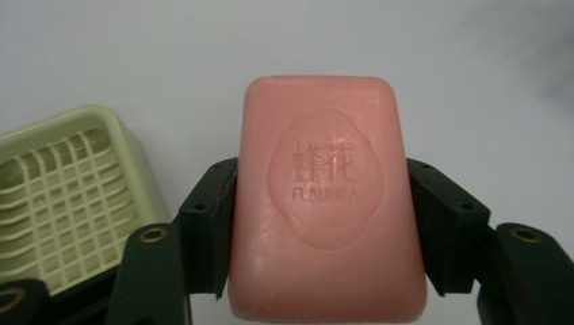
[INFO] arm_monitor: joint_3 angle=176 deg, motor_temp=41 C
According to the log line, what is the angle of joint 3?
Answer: 176 degrees
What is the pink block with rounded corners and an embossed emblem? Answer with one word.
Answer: Soap
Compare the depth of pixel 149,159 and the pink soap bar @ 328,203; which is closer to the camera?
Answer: The pink soap bar @ 328,203.
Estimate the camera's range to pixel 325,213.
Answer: Roughly 0.070 meters.
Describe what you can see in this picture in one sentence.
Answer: A black gripper holds a pink bar of soap with an embossed emblem above a plain pale surface, with a pale green slatted dish to the left.
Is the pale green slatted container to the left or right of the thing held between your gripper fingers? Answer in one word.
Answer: Left
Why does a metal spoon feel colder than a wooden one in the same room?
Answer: Metal conducts heat away from your hand faster than wood does.
